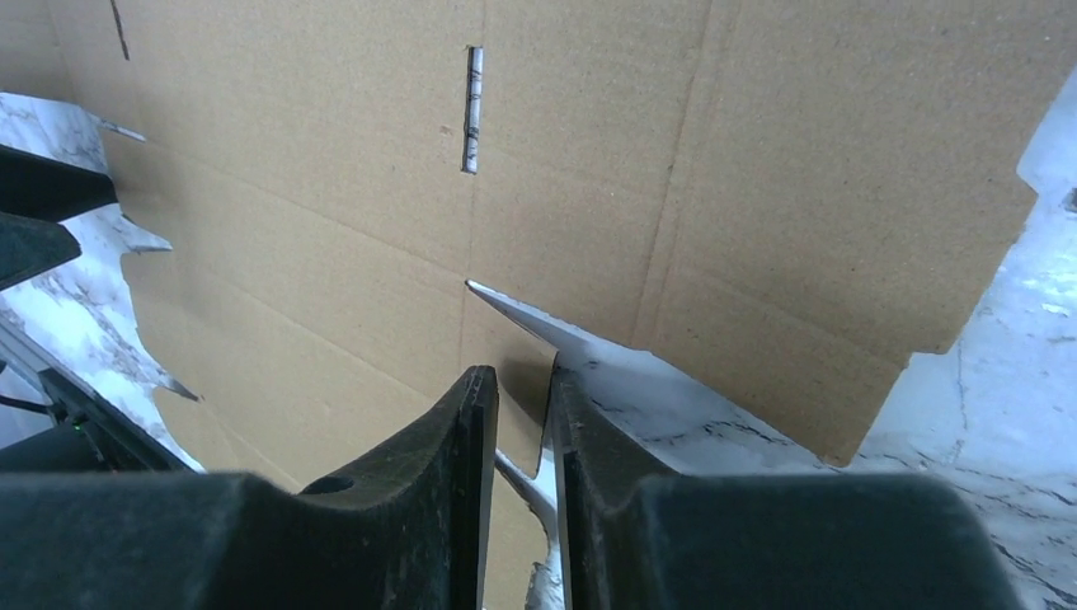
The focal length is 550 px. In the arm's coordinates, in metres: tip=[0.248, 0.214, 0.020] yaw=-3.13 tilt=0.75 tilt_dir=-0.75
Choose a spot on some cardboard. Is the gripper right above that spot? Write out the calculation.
Cardboard: pixel (746, 197)
Where the gripper would land: (534, 369)
Offset right in the picture ≈ 0.052 m
Offset up in the picture ≈ 0.052 m
Picture right, in the arm's axes = (cos(yaw), sin(yaw)) = (cos(-3.13), sin(-3.13)) = (-1.000, -0.012)
Picture up, in the arm's axes = (-sin(yaw), cos(yaw)) = (0.012, -1.000)
Move = offset right × picture right + offset up × picture up = 0.052 × (-1.000, -0.012) + 0.052 × (0.012, -1.000) = (-0.051, -0.053) m
Target = tip + move = (0.248, 0.214) + (-0.051, -0.053) = (0.197, 0.161) m
Distance to move = √((-0.051)² + (-0.053)²) = 0.074 m
Lined up (within 0.02 m)? 0.074 ≥ 0.02, so no
